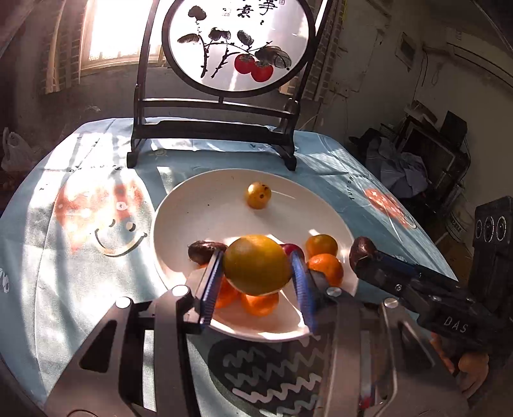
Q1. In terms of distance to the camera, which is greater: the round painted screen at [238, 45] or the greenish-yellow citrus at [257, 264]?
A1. The more distant is the round painted screen.

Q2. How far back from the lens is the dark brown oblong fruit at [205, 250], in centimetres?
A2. That's 18 cm.

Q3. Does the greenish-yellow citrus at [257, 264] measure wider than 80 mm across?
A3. no

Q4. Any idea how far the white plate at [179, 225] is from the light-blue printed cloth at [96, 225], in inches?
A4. Roughly 5 in in a straight line.

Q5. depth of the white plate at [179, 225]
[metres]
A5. Maybe 0.23 m.

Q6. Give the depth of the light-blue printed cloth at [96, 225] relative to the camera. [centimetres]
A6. 19 cm, roughly.

